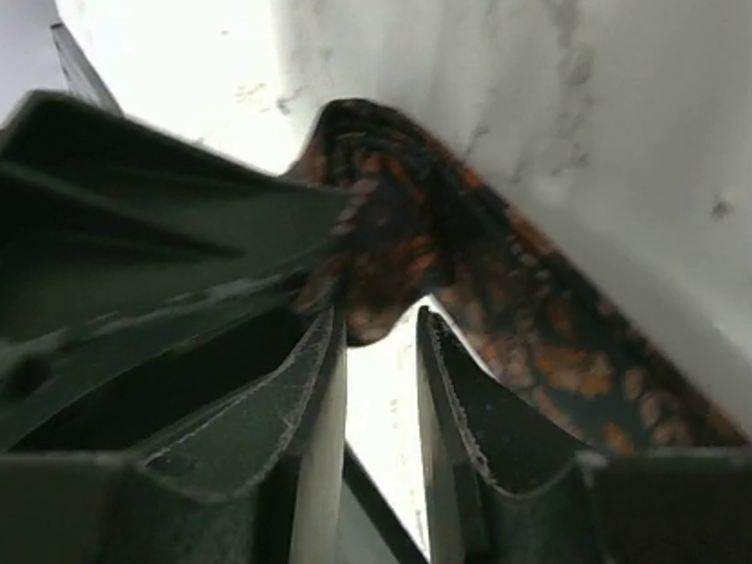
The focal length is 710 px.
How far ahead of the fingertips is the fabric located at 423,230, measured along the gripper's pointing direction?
2 cm
